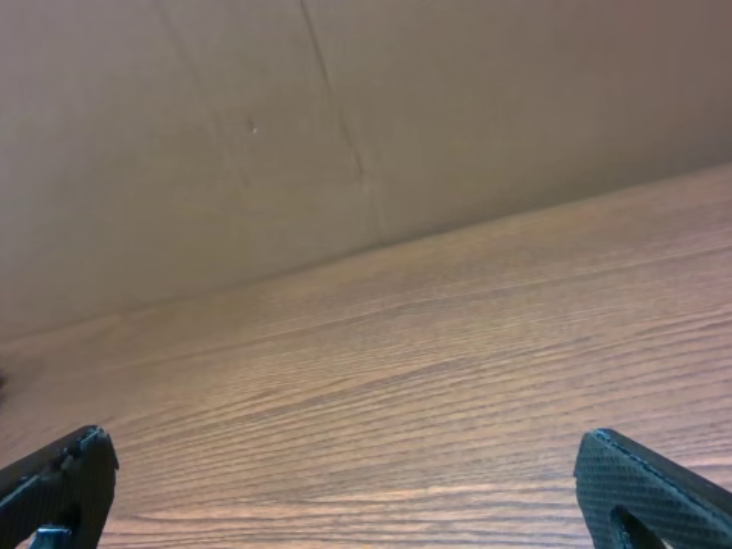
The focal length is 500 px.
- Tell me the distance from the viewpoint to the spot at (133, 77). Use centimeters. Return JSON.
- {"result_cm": 53.4}
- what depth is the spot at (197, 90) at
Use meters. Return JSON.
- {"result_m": 0.540}
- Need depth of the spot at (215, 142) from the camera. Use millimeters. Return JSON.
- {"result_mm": 575}
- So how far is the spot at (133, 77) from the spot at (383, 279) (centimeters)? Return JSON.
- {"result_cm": 35.9}
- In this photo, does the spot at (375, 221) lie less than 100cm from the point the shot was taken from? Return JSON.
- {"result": true}
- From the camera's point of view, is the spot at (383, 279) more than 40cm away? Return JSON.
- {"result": true}
